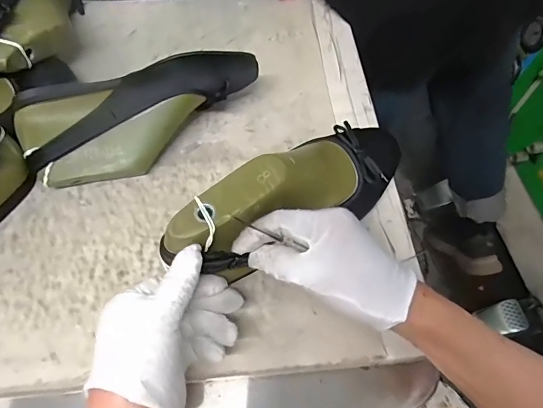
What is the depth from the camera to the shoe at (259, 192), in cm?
34.1
